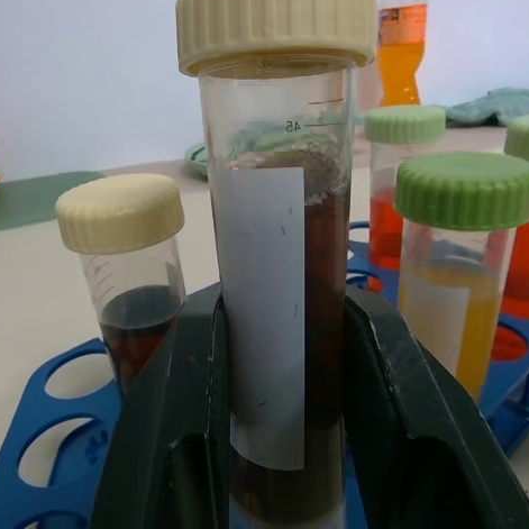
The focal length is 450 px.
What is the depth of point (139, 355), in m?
0.132
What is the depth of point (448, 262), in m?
0.116
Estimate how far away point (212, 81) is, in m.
0.071
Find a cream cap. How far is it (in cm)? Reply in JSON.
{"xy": [124, 213], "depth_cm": 11.1}
